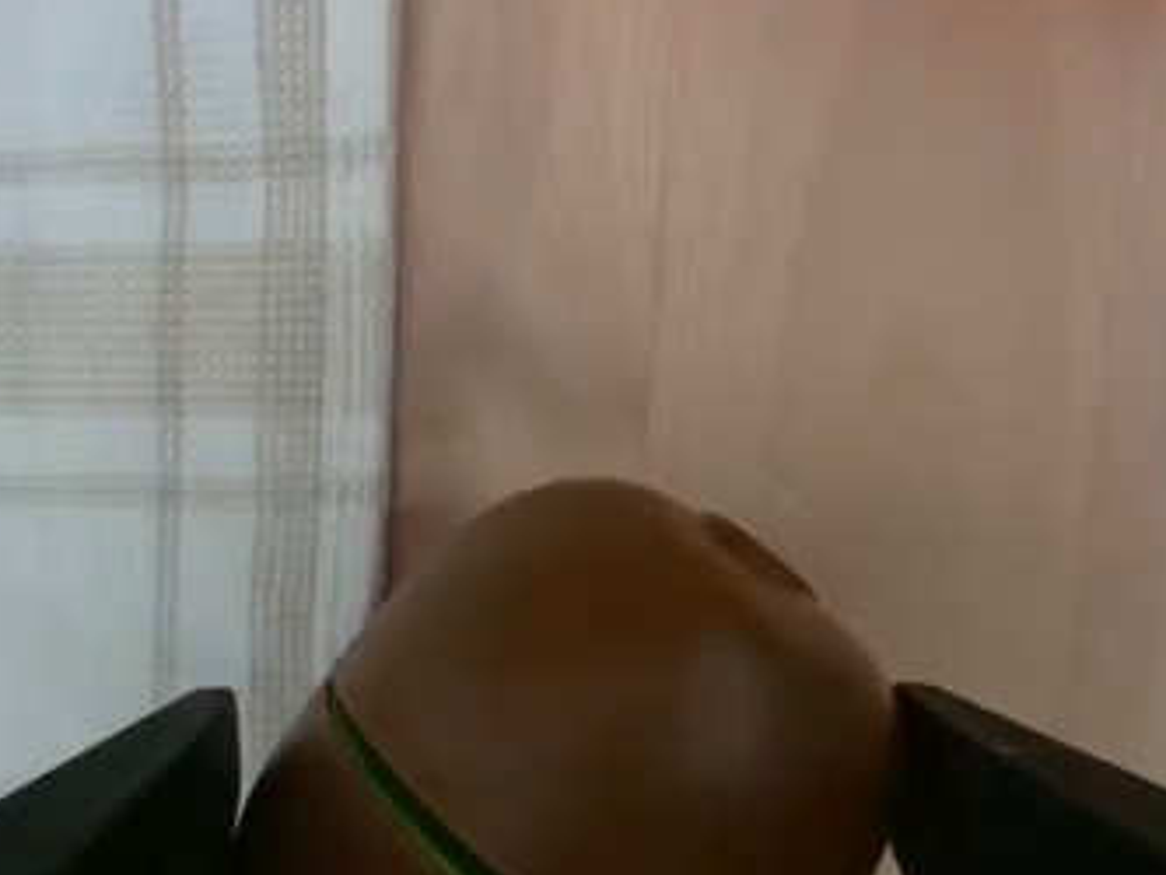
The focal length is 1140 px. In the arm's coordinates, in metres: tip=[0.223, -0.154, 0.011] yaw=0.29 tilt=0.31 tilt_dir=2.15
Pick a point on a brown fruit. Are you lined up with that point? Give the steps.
Brown fruit: pixel (565, 824)
Going straight down, the gripper lands at: (535, 741)
Offset right in the image ≈ 0.003 m
Offset up in the image ≈ 0.000 m
Image right, in the arm's axes = (cos(yaw), sin(yaw)) = (cos(0.29), sin(0.29)) = (0.958, 0.286)
Image up, in the arm's axes = (-sin(yaw), cos(yaw)) = (-0.286, 0.958)
Move = offset right × image right + offset up × image up = 0.003 × (0.958, 0.286) + 0.000 × (-0.286, 0.958) = (0.003, 0.001) m
Goal = tip + move = (0.223, -0.154) + (0.003, 0.001) = (0.226, -0.153) m
Length of the move = √(0.003² + 0.001²) = 0.003 m
Lined up (within 0.02 m)? 0.003 < 0.02, so yes
